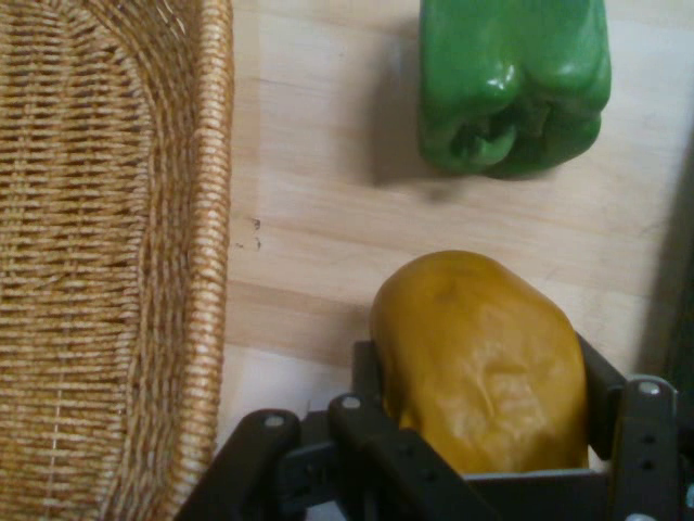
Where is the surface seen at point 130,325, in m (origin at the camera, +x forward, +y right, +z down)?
(0.241, -0.079, 0.024)

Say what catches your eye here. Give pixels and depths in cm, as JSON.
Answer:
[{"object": "yellow pepper", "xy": [482, 358], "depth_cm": 15.1}, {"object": "green pepper", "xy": [511, 80], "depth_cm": 20.5}]

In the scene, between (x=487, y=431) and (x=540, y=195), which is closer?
(x=487, y=431)

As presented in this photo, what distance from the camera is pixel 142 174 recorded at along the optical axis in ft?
0.85

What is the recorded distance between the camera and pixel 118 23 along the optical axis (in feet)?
0.91

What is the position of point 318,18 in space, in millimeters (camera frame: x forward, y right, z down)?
(282, -13, -103)

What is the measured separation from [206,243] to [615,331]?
0.505 ft

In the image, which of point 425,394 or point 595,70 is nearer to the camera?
point 425,394

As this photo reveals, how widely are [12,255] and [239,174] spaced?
9.0 cm

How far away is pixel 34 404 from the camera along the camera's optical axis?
0.23m

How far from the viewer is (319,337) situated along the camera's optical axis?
24.4 cm

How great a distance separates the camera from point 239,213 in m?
0.26

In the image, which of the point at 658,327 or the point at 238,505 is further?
the point at 658,327

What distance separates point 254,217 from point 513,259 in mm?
102

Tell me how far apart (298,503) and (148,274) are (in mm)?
140

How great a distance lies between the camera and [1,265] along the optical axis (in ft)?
0.82

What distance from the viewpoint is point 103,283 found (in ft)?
0.81

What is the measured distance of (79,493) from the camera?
0.23 m
